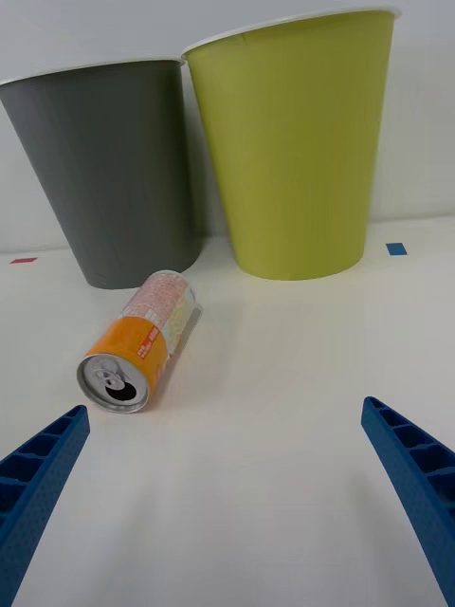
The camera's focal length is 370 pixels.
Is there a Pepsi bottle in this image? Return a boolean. False
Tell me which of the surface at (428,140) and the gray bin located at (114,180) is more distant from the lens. surface at (428,140)
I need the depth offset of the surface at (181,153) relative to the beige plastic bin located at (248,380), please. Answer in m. Not in view.
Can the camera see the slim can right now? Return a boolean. True
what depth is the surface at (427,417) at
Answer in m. 0.221
